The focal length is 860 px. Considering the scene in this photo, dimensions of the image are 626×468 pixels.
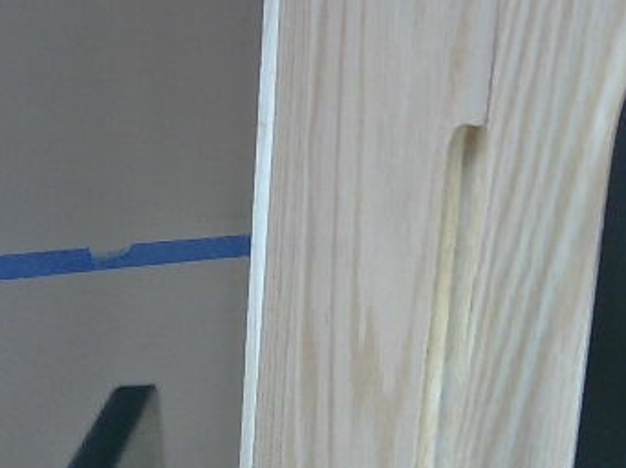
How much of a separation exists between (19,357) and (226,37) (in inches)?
5.95

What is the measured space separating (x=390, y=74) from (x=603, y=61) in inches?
3.55

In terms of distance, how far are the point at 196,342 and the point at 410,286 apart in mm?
146

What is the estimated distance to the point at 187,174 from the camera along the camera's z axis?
13.99 inches

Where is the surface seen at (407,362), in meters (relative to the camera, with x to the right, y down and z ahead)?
(0.028, 0.039, 0.259)

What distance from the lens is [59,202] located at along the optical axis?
0.336 meters

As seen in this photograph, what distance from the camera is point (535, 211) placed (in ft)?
0.664

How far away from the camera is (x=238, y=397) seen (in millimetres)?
389

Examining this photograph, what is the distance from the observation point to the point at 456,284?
24.0cm

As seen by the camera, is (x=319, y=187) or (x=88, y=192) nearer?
(x=319, y=187)

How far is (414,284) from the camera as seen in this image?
254 mm

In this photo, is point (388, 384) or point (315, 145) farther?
point (315, 145)

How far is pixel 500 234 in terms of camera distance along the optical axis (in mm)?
214

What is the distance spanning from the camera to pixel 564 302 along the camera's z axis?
194mm

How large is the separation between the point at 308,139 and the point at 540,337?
0.141 meters

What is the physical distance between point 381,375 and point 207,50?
0.154 meters

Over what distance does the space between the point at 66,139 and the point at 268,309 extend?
0.105 meters

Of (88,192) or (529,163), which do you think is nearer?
(529,163)

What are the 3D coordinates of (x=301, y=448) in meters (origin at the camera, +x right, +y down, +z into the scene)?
(-0.004, 0.082, 0.333)

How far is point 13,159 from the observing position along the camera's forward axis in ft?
1.069

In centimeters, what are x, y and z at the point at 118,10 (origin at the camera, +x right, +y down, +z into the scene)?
(-7.4, -8.6, 32.8)

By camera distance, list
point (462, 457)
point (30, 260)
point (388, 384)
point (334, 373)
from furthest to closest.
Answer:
point (30, 260)
point (334, 373)
point (388, 384)
point (462, 457)

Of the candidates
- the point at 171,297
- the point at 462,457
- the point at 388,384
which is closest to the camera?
the point at 462,457
